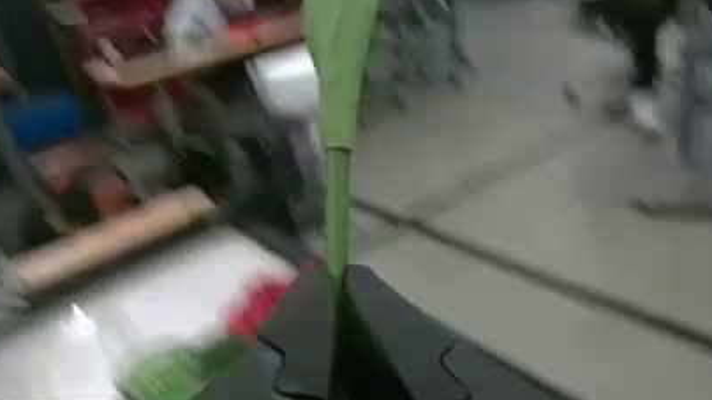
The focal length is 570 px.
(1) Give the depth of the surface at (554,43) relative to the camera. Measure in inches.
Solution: I'd estimate 189.5 inches.
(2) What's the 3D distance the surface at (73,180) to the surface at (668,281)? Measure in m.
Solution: Somewhere around 2.056 metres.
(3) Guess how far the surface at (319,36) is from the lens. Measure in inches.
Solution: About 3.8 inches from the camera.
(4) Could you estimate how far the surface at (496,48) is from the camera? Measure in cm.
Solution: Somewhere near 503.4 centimetres.
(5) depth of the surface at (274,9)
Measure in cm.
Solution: Approximately 359.4 centimetres.
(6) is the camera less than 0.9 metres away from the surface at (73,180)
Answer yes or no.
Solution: no
